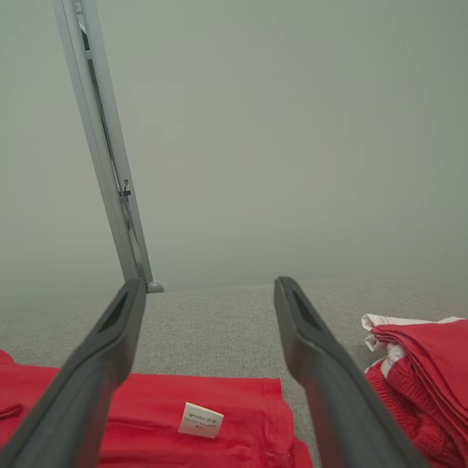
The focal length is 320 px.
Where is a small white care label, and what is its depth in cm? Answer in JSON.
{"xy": [202, 420], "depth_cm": 20.3}
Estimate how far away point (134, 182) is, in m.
0.719
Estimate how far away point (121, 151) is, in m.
0.693
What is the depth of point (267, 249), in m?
0.755
